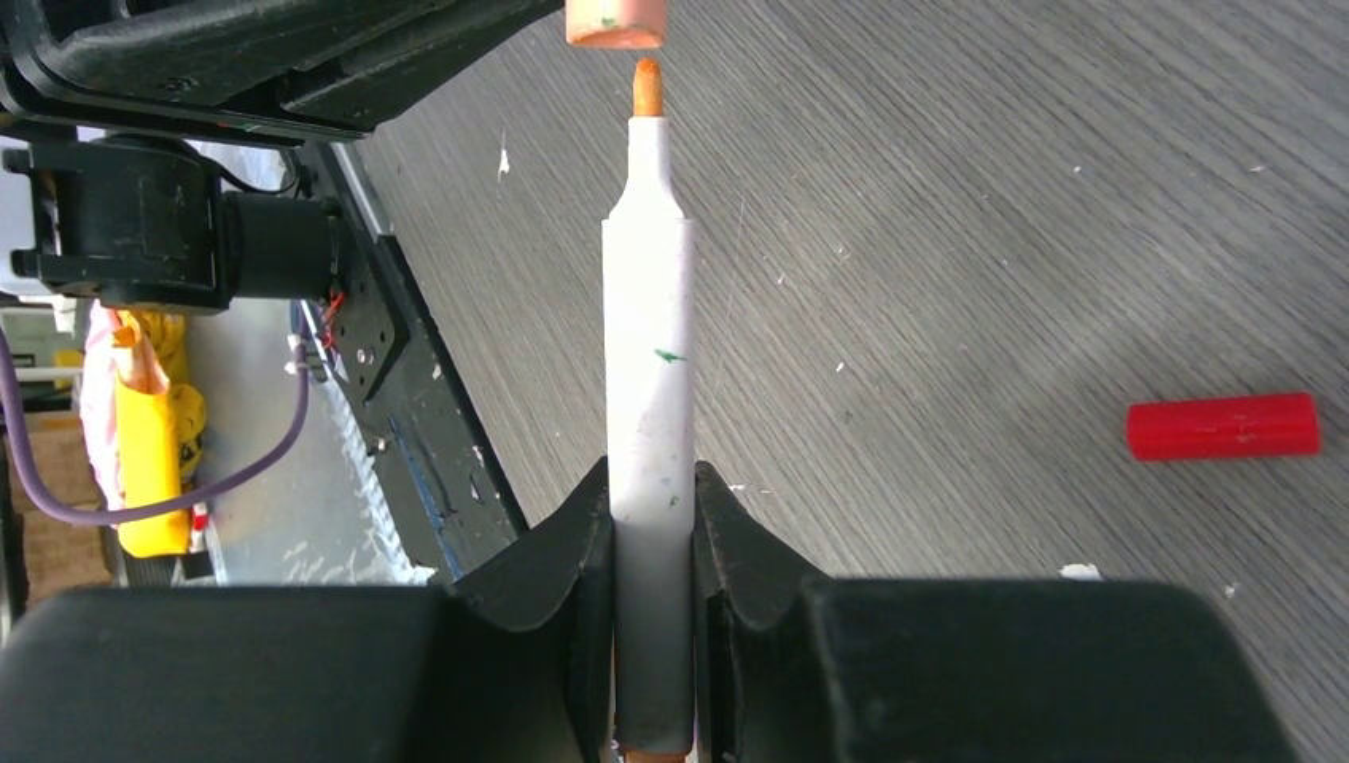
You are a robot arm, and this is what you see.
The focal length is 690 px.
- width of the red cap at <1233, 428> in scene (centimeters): 1.2
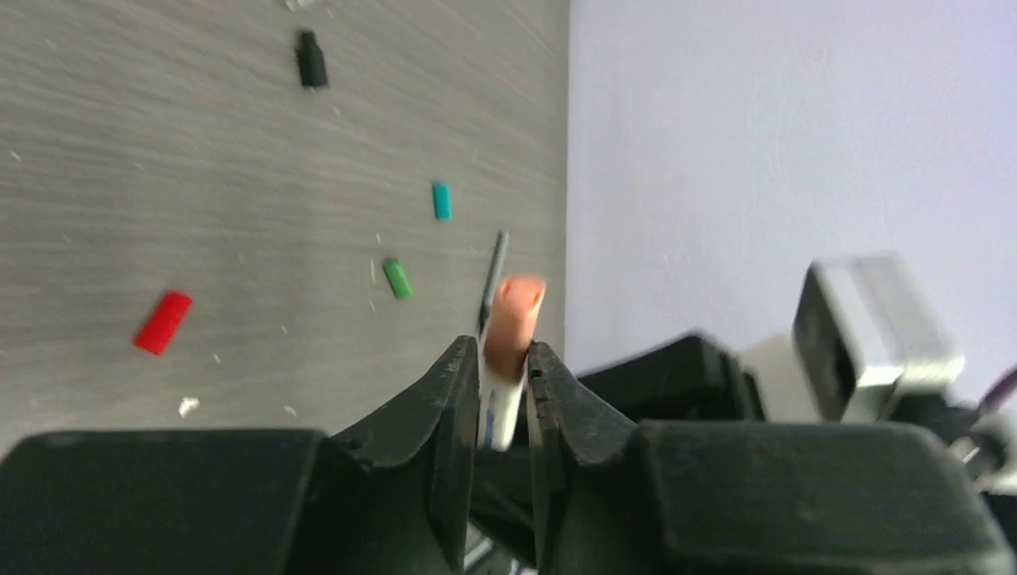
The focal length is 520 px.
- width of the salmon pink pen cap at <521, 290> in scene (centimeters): 1.2
